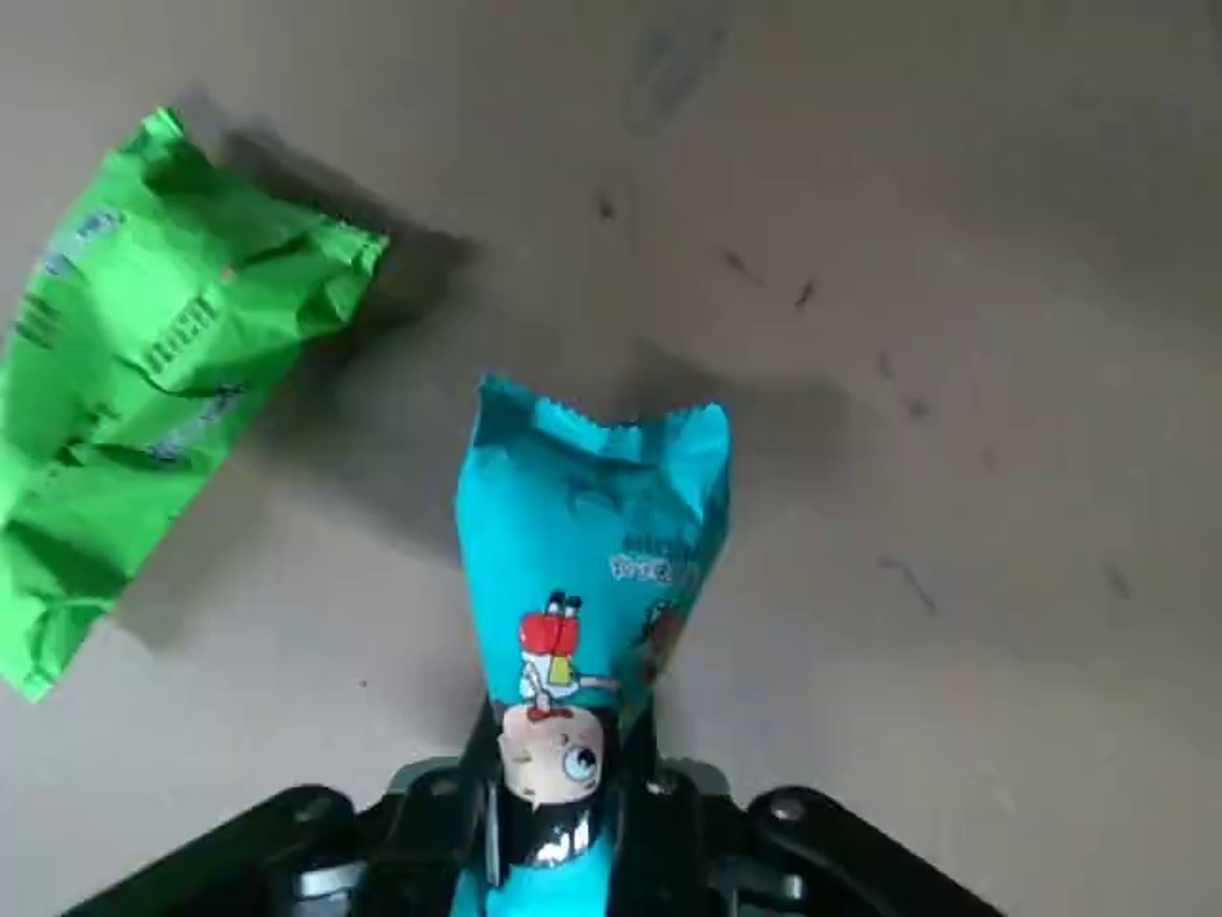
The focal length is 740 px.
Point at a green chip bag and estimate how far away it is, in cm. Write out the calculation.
Location: (151, 381)
Edges: (17, 313), (213, 473)
Size in pixels = sqrt((213 - 17)**2 + (473 - 313)**2) = 253 px
True size ~ 4.9 cm
Depth = focal length * true size / size in pixels = 740 * 4.9 / 253 = 14.3 cm
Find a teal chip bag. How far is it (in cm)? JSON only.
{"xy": [587, 575], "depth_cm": 11.7}
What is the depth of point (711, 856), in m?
0.093
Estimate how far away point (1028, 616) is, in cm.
19.8
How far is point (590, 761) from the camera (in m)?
0.114
